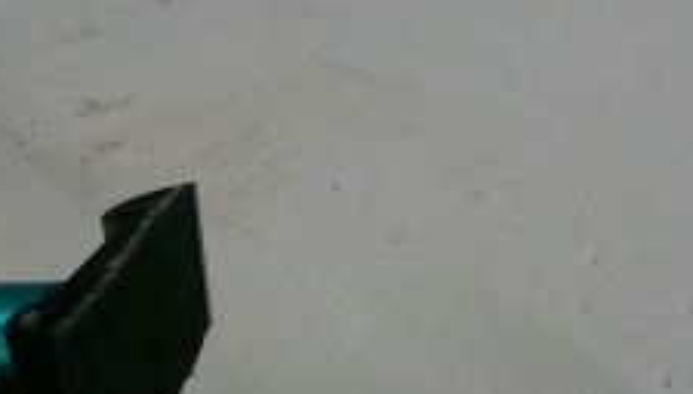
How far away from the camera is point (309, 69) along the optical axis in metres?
0.284

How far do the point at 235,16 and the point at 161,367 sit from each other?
27.2cm

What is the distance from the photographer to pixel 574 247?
19.1cm

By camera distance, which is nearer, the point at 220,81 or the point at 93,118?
the point at 93,118

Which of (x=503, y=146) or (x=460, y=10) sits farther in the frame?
(x=460, y=10)

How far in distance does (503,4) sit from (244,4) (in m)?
0.134

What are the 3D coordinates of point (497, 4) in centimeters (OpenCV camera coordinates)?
(7.9, -10.0, 34.3)

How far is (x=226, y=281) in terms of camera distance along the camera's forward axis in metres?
0.183

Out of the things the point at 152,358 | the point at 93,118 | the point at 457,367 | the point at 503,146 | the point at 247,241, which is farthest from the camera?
the point at 93,118

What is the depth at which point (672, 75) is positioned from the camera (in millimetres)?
275

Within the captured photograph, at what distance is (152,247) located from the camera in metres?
0.081

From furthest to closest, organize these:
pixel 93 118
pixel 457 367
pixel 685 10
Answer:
pixel 685 10, pixel 93 118, pixel 457 367

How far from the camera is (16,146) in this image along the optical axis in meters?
0.240

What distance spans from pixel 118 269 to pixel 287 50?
0.238 meters

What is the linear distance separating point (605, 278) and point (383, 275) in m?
0.061

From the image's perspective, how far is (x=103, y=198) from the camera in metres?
0.214

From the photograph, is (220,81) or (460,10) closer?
(220,81)

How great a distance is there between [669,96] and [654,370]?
0.144 metres

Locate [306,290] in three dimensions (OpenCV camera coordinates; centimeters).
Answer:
(-1.0, 2.5, 17.9)

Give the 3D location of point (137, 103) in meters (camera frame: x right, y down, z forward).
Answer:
(-0.081, -0.037, 0.264)

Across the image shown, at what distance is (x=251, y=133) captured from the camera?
0.243m

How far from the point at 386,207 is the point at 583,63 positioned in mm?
136

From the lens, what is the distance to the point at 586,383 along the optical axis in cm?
15.3
